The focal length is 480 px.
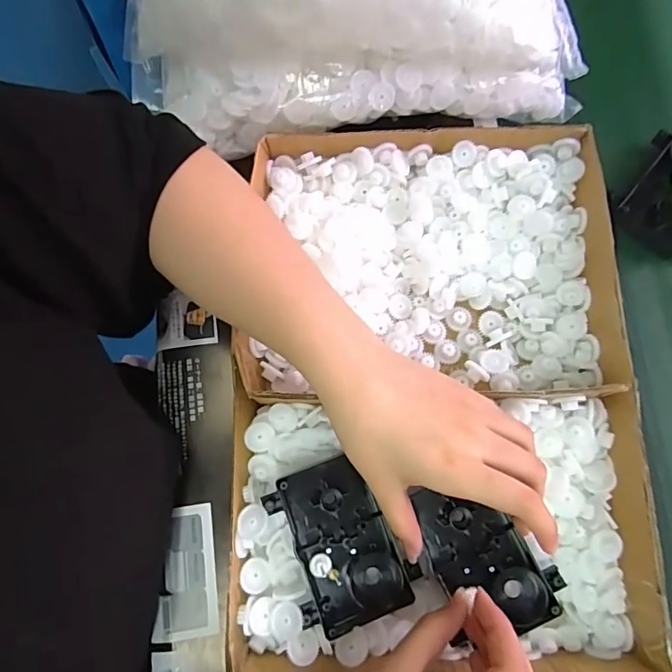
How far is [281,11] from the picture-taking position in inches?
12.79

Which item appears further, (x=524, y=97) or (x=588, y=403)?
(x=524, y=97)

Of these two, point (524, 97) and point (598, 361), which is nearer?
point (598, 361)

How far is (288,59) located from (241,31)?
0.122 ft

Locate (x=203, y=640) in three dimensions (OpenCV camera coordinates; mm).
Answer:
(-93, 214, 337)

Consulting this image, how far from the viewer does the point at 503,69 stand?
1.199ft

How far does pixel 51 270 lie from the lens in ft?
0.821

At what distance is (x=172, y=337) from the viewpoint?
38.9 centimetres

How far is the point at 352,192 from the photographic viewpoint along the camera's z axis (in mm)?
388

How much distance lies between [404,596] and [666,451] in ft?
0.757

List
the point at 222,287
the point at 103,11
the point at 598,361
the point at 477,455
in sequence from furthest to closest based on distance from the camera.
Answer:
the point at 103,11
the point at 598,361
the point at 222,287
the point at 477,455

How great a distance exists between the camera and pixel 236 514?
0.314 meters

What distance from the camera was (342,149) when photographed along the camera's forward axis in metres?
0.380

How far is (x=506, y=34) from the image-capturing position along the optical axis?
13.09 inches

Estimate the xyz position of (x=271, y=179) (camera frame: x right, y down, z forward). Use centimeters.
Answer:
(-5.3, -12.7, 38.9)

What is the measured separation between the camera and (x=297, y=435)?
33.1 cm

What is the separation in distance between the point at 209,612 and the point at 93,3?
96.9cm

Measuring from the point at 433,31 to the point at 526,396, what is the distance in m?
0.260

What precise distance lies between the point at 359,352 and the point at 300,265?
71 mm

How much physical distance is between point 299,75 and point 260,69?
0.030 m

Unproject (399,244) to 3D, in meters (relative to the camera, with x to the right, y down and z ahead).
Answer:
(0.050, -0.072, 0.380)

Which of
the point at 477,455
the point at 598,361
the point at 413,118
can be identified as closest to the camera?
the point at 477,455

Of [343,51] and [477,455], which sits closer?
[477,455]
